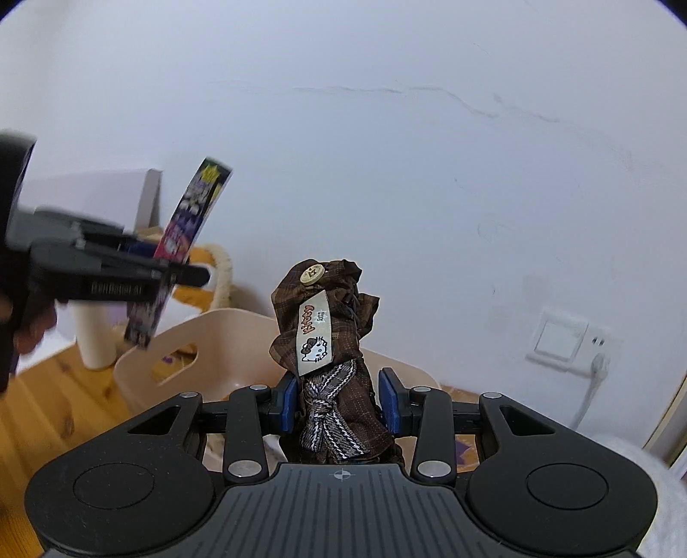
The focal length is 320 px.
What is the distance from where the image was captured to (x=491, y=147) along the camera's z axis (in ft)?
1.268

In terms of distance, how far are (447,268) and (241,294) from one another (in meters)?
0.388

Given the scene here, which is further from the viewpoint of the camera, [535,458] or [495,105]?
[495,105]

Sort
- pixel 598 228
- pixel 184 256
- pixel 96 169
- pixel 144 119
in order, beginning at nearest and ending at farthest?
1. pixel 184 256
2. pixel 598 228
3. pixel 144 119
4. pixel 96 169

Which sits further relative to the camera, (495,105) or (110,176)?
(110,176)

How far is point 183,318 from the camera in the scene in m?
0.432

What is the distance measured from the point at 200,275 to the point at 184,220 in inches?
1.66

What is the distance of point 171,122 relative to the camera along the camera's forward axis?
1.798ft

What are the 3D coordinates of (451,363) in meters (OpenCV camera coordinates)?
(0.183, 0.106, 0.509)

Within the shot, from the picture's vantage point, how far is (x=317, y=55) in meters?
0.418

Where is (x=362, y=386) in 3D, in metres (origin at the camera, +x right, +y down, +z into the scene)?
(0.008, 0.032, 0.118)

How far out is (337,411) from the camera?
0.110 meters

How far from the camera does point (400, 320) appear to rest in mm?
517

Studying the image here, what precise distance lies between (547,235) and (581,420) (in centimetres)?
35.6

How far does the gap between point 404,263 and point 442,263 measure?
5.9cm

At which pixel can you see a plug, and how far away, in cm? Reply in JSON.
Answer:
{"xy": [599, 365], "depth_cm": 39.7}

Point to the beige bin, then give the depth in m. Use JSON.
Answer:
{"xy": [206, 339], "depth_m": 0.387}

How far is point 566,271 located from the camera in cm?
39.9

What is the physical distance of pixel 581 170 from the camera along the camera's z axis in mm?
344
